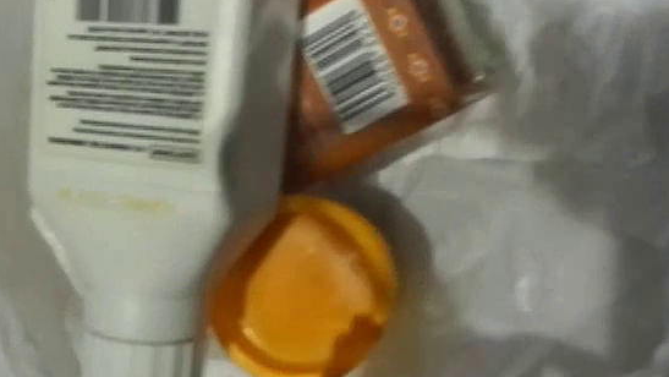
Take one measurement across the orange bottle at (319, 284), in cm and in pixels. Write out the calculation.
Real span: about 6.0 cm
Endpoints: (250, 375), (369, 221)
Apparent span = sqrt((369 - 250)^2 + (375 - 221)^2) = 195 px
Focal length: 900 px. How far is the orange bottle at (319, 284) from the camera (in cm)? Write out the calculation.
Depth = focal length * real span / apparent span = 900 * 6.0 / 195 = 27.7 cm
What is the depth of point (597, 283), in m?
0.27
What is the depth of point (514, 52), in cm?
24.7
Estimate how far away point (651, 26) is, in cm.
23.7
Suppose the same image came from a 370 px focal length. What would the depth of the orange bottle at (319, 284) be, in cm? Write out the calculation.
Depth = focal length * real span / apparent span = 370 * 6.0 / 195 = 11.4 cm
